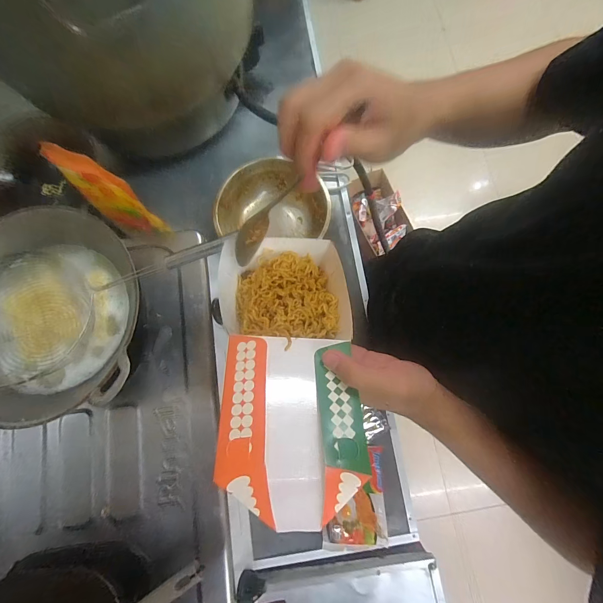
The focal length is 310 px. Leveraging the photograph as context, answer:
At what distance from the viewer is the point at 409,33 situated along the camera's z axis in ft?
6.676

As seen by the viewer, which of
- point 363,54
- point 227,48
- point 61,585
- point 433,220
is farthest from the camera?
point 363,54

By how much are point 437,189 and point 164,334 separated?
1182 millimetres

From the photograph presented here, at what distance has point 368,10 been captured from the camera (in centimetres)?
192.1

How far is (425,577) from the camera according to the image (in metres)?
0.501

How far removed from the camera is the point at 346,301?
0.307 meters

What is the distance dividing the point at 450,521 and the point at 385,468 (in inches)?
40.47

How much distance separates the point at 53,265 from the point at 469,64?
9.286 feet

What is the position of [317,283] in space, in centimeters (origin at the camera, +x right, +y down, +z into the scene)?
(1.7, -2.0, 33.0)

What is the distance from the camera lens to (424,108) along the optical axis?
0.243 m

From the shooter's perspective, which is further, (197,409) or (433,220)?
(433,220)

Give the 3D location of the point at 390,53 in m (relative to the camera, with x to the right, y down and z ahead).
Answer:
(0.611, -1.695, 2.099)

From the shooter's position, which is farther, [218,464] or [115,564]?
[115,564]

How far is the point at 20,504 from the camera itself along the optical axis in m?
0.454

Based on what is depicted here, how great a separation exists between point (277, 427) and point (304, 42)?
843 millimetres

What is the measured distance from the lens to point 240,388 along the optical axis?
0.229 metres

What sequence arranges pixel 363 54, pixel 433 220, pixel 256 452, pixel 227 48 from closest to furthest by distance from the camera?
1. pixel 256 452
2. pixel 227 48
3. pixel 433 220
4. pixel 363 54

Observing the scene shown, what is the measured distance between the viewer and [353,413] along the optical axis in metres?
0.238

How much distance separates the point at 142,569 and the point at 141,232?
0.491 meters

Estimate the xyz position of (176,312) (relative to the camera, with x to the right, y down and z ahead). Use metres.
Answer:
(-0.202, 0.019, 0.498)

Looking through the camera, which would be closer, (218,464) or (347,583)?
(218,464)

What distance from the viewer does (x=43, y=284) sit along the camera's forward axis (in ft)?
1.448

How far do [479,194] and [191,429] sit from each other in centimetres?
130.9
